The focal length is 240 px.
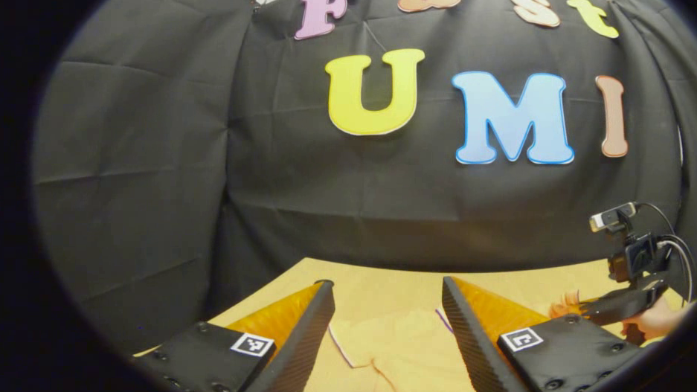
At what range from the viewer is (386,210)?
0.73 meters

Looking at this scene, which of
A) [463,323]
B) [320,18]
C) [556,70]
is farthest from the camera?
[320,18]

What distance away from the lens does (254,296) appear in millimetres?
584

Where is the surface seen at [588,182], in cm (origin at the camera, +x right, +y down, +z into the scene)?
(77.3, -2.4, 47.4)

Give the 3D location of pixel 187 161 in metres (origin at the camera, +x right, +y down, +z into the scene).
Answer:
(-0.705, -0.147, 0.850)

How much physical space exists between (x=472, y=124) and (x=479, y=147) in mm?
81

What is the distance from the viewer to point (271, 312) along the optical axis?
0.360ft

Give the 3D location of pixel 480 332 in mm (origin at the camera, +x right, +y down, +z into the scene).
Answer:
(52, 69, 74)

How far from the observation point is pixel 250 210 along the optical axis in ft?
3.14

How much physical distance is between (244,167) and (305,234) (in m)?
0.43

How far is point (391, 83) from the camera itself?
0.71m

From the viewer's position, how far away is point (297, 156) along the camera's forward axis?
84.6 centimetres

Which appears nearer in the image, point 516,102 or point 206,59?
point 516,102

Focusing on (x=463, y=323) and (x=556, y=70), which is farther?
(x=556, y=70)

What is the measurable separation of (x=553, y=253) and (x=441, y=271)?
40.3 centimetres

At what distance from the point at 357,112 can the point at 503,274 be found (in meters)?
0.77

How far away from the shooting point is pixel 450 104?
62.6 centimetres

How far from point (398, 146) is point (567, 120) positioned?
0.59 m

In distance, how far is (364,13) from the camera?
72.8cm

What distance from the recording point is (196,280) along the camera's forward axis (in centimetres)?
83.8

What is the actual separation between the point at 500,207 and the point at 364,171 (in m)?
0.44

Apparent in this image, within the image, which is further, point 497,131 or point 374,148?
point 374,148

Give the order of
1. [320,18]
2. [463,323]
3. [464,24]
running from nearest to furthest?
1. [463,323]
2. [464,24]
3. [320,18]
